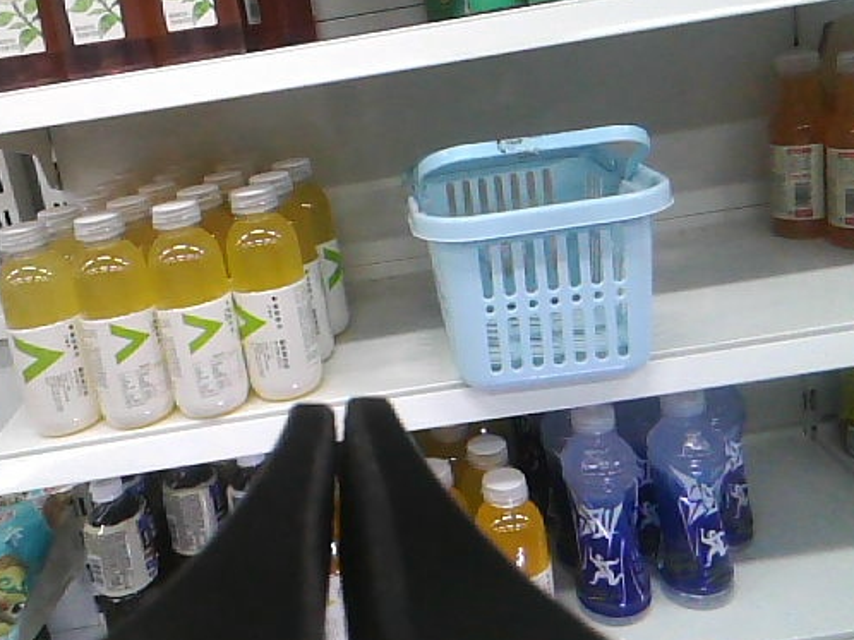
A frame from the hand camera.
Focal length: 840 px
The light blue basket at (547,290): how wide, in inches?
6.5

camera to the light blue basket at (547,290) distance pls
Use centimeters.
65.0

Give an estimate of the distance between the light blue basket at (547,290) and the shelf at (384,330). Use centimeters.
24.9

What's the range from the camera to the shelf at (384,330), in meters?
0.866

